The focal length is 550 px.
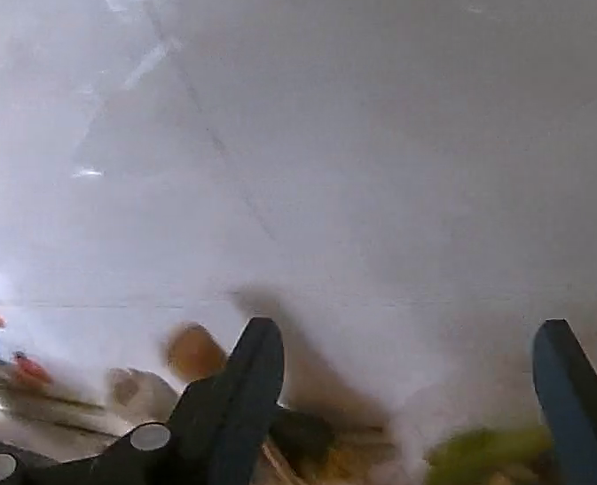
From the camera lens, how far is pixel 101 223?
0.348 metres

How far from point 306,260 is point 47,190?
18.3 cm

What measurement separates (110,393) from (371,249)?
0.251 m

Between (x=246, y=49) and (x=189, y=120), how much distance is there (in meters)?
0.054

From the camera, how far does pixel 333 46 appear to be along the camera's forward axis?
0.729 feet

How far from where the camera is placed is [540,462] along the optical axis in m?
0.296

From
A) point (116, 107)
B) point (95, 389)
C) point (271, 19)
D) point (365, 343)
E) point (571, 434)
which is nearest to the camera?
point (571, 434)

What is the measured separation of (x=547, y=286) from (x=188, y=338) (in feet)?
0.705

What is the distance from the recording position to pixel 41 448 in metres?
0.661

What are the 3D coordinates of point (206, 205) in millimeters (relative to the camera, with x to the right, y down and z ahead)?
(-53, -20, 309)

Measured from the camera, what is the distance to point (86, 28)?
248 mm

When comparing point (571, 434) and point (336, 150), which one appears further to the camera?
point (336, 150)

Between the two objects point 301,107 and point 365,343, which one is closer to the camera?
point 301,107

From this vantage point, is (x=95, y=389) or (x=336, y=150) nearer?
(x=336, y=150)

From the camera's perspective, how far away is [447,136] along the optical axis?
0.777 feet

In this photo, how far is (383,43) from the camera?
215 millimetres

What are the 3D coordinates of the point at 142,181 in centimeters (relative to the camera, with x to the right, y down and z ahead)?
(-9.2, -3.4, 31.0)

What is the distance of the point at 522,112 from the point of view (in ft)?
0.714

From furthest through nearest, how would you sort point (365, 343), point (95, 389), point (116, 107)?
point (95, 389), point (365, 343), point (116, 107)

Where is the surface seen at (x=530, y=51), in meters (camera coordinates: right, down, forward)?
(0.093, -0.078, 0.198)

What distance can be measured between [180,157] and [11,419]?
66.2cm

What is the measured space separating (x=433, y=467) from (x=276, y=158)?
0.214 m

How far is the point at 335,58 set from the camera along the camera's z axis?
226 mm
